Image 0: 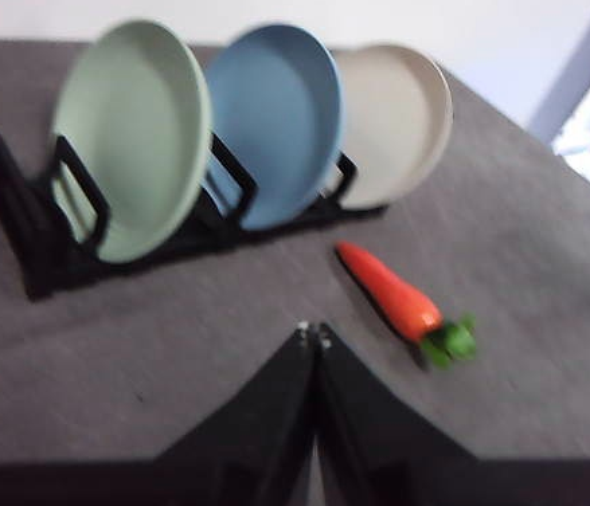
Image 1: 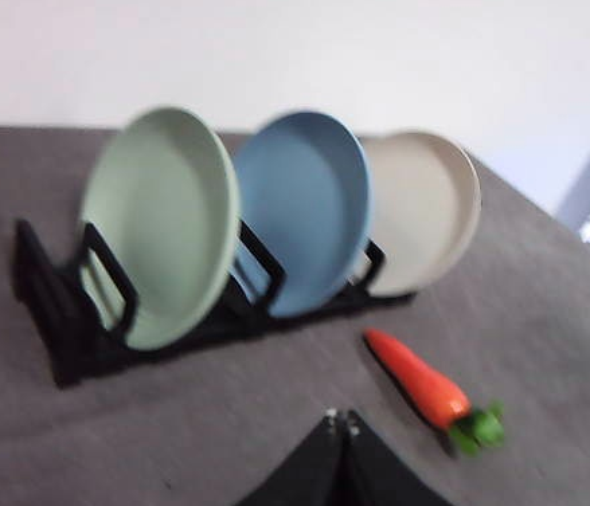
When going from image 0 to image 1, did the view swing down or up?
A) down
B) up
B
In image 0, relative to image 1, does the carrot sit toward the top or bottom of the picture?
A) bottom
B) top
B
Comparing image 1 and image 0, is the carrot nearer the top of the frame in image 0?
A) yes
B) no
A
